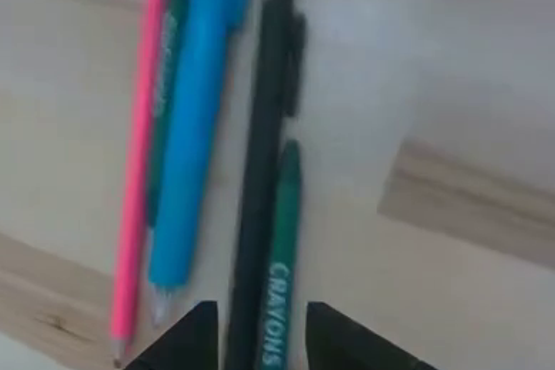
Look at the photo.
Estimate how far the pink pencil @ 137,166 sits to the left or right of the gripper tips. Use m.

0.04 m left

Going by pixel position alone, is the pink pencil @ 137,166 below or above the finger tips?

above

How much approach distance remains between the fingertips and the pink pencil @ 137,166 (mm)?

roughly 57 mm

